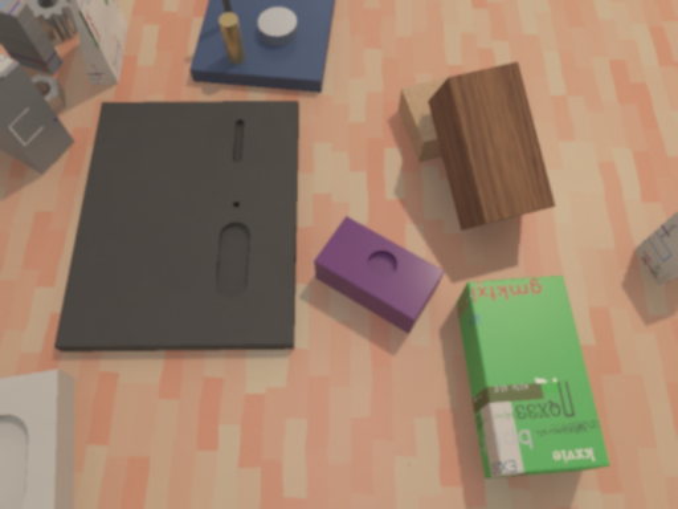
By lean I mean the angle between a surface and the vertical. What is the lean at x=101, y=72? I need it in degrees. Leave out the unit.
0

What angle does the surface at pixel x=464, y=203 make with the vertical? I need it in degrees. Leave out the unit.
0

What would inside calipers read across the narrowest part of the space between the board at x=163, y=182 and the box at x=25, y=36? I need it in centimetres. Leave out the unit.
5.5

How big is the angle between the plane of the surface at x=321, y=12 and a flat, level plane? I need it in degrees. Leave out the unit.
0

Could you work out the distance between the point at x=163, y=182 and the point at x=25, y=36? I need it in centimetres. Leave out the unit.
14.3

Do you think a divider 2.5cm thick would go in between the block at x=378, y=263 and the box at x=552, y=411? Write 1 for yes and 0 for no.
0

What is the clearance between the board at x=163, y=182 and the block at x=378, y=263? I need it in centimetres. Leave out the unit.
1.2

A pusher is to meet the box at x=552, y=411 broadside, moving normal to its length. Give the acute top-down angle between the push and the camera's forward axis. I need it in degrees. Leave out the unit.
86

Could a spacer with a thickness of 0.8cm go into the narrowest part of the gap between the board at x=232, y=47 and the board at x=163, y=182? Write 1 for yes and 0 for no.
1

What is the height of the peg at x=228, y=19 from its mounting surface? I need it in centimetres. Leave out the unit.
3.6

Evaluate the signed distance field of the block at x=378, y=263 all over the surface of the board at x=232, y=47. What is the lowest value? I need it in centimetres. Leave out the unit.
11.8

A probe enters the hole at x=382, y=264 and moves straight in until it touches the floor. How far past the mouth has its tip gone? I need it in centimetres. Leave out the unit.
0.5

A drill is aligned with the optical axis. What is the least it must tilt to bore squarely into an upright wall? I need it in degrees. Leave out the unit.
66

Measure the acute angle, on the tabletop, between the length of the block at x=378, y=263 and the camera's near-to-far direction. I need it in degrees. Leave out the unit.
58

